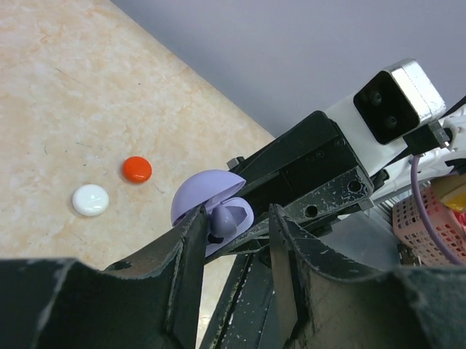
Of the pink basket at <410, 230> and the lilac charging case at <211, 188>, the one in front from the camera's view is the lilac charging case.
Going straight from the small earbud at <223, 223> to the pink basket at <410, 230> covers 86 centimeters.
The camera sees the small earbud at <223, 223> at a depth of 15 centimeters.
